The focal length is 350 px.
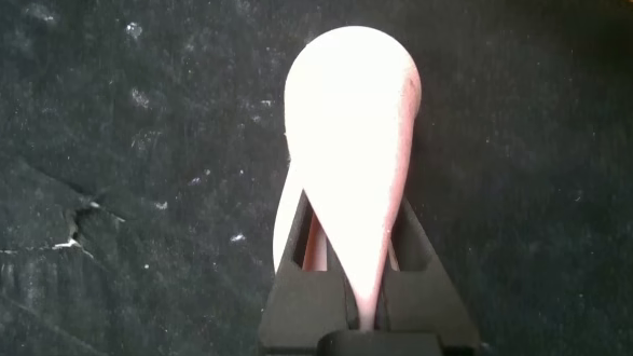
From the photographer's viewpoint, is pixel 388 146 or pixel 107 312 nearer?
pixel 388 146

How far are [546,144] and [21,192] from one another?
218 millimetres

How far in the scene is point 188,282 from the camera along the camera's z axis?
14.5 cm

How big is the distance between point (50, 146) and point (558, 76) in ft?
0.69

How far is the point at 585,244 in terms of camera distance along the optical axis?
129 millimetres

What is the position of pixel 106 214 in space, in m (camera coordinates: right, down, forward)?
(-0.089, 0.015, 0.149)

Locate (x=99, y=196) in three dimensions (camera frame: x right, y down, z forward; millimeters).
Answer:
(-92, 8, 149)

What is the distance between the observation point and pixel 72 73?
0.499ft

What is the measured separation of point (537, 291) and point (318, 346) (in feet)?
0.35

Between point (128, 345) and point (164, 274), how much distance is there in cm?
3.4

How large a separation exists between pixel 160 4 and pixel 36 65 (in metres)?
0.06

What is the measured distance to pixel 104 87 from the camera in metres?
0.15

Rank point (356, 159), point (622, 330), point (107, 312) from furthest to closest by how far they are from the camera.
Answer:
1. point (107, 312)
2. point (622, 330)
3. point (356, 159)

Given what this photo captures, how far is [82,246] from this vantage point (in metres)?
0.15

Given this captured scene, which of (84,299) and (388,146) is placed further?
(84,299)

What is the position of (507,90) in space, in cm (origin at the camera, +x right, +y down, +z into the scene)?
(7.4, -3.4, 13.4)

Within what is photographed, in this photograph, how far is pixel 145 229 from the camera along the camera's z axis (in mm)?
147

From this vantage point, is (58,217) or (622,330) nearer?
(622,330)

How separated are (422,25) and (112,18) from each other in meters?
0.13

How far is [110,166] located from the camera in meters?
0.15

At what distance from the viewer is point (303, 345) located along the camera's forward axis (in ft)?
0.21

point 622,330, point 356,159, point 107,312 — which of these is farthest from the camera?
point 107,312

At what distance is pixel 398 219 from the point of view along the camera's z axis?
9.6cm
